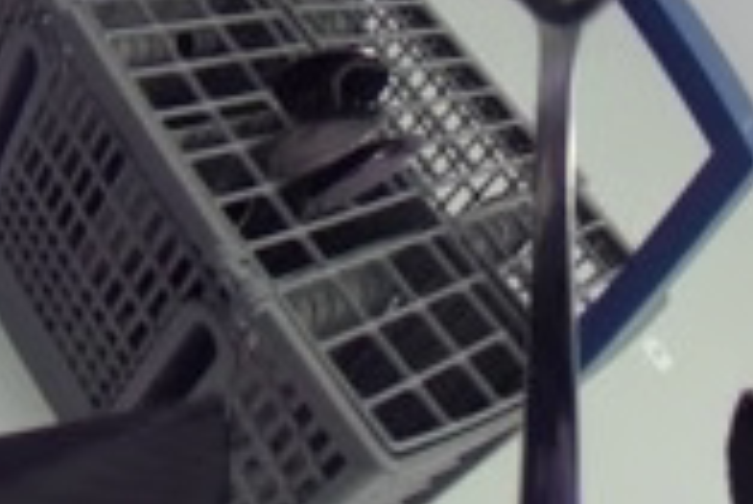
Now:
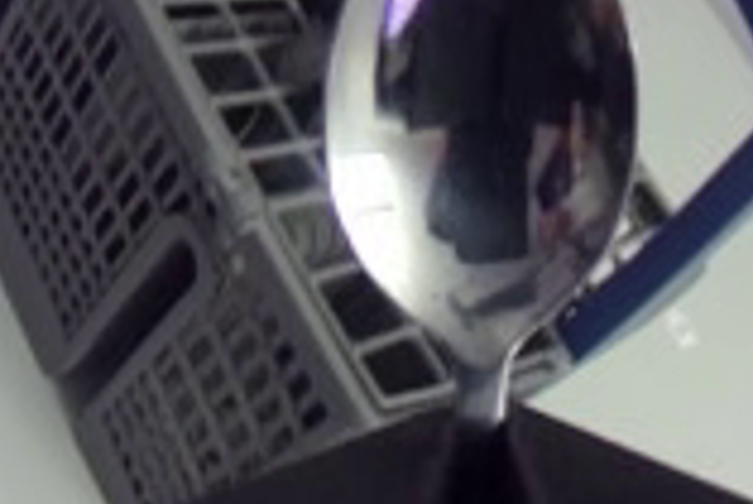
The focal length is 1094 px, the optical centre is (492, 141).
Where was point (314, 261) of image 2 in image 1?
[320, 331]
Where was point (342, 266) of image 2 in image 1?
[347, 333]
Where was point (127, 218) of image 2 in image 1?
[146, 308]
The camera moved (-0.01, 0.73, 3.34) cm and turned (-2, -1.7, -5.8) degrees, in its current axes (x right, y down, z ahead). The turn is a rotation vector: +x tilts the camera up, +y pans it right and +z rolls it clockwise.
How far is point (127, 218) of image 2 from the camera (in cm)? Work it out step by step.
In image 1: (146, 308)
Lens distortion: too large to triangulate
Estimated depth ≈ 25.5 cm
